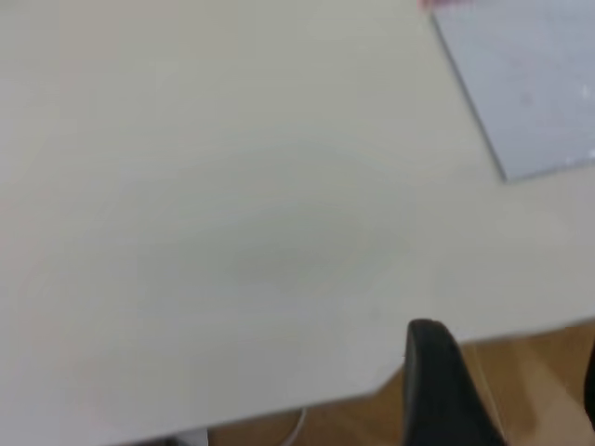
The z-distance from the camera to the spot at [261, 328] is 444 mm.
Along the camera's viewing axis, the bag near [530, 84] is 535 mm out.
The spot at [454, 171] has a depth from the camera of 502 mm.
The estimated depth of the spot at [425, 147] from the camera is 513 mm.
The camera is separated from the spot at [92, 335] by 444 mm.
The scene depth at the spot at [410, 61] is 552 mm.
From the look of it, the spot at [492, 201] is 490 mm from the camera.
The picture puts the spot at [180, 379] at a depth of 429 mm.
